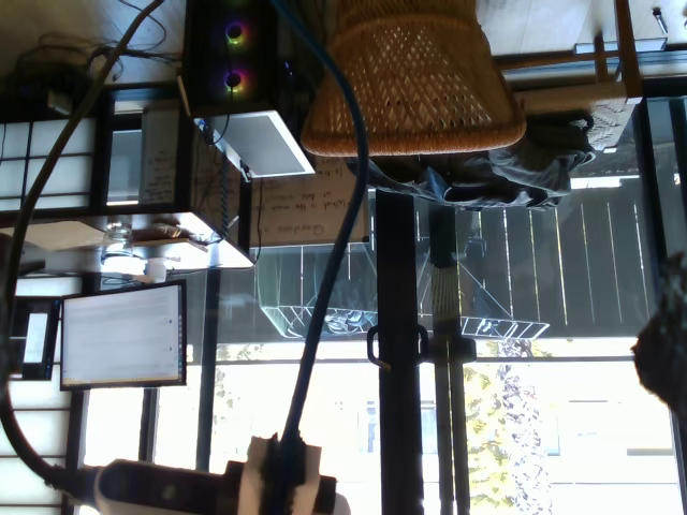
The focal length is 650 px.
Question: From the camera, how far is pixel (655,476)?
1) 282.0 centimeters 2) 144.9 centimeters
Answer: 1)

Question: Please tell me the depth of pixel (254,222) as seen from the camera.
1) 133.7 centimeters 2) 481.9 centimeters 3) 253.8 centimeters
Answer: 3)

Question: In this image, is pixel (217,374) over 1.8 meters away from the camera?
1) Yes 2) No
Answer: 1)

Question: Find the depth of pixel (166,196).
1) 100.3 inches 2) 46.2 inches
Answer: 1)

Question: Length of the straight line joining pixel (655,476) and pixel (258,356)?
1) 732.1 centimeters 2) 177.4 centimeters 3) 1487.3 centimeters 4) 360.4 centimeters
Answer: 2)

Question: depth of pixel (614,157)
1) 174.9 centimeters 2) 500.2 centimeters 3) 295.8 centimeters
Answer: 3)

